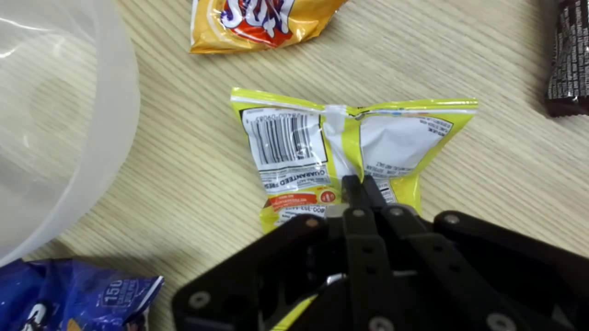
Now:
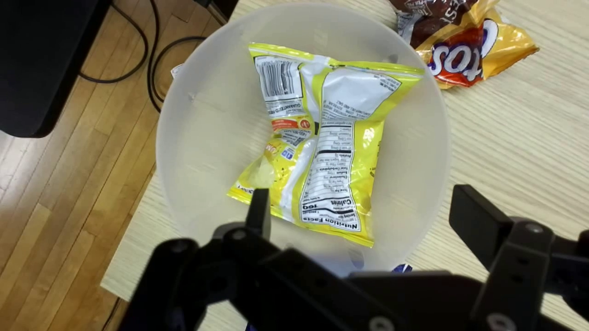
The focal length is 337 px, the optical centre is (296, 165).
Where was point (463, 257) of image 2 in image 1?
hidden
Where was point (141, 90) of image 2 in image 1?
hidden
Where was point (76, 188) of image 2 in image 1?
hidden
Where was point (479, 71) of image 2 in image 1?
[273, 20]
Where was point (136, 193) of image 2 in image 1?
hidden
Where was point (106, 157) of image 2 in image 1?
hidden
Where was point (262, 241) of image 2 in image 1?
on the gripper
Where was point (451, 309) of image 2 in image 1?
on the gripper
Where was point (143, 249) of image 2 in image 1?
out of view
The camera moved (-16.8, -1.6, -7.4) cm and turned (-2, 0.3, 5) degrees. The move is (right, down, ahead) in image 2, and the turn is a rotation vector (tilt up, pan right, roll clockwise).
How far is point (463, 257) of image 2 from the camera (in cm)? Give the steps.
Same point in image 1: hidden, so can't triangulate
Depth ≈ 31.0 cm
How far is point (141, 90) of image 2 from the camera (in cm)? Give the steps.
Same point in image 1: hidden, so can't triangulate
Depth ≈ 114.6 cm
